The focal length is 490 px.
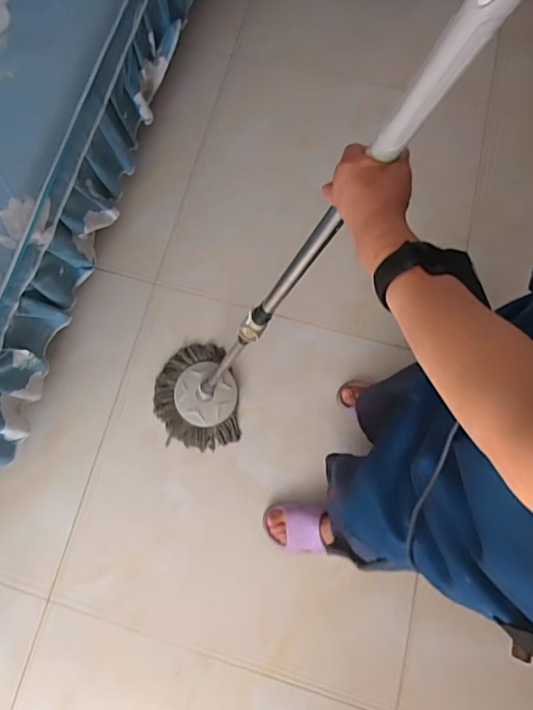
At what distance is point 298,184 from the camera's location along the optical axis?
55.73 inches

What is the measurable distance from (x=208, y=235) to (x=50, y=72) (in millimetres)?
588

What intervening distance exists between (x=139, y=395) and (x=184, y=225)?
49.1cm

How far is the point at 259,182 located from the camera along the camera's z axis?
4.555ft

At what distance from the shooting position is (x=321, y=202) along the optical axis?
1.435 metres

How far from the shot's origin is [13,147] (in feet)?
2.766

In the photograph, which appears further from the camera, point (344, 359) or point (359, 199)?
point (344, 359)

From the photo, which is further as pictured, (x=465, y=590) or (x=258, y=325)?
(x=258, y=325)

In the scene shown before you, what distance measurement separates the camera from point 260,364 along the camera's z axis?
1.245 meters

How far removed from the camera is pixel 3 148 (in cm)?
83.6

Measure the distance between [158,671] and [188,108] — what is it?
1381mm

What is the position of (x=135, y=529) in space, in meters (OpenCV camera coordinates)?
(-0.297, 0.384, 1.127)

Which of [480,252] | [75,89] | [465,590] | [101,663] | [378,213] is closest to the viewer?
[378,213]

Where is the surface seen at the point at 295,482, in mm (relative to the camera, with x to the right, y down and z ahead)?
(62, 281, 1168)

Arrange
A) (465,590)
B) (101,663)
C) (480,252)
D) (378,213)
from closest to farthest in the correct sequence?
(378,213)
(465,590)
(101,663)
(480,252)

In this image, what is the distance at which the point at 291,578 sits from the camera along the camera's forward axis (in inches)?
44.45

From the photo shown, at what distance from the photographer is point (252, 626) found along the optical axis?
3.676 feet

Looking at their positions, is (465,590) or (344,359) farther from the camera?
(344,359)

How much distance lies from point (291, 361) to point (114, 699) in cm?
81.7

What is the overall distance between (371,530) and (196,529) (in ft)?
1.926

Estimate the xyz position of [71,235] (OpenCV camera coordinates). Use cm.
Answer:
(-43.2, -26.9, 102.6)

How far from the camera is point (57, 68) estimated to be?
90.3 centimetres

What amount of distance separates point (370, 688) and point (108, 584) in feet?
1.902
